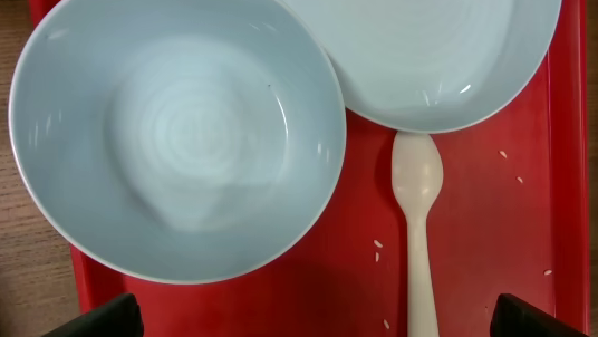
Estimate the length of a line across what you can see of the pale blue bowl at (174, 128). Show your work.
Real size ≈ 11.8 cm
Edges: (10, 133), (345, 133)
Apparent size = 345 − 10 = 335 px
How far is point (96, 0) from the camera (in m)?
0.128
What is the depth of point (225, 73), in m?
0.180
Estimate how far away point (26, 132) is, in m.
0.123
